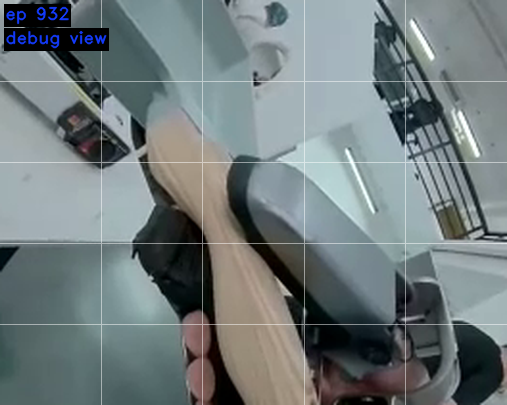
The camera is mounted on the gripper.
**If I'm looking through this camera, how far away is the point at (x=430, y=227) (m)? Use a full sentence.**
The point at (x=430, y=227) has a depth from the camera of 3.90m.

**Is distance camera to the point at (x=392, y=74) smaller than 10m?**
yes

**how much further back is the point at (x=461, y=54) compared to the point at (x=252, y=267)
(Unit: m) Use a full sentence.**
How much farther the point at (x=461, y=54) is than the point at (x=252, y=267) from the camera: 4.50m.

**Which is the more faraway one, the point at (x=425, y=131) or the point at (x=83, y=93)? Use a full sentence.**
As for the point at (x=425, y=131) and the point at (x=83, y=93), the farther away is the point at (x=425, y=131).

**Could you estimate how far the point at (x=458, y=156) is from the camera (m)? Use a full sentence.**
The depth at the point at (x=458, y=156) is 4.02m.

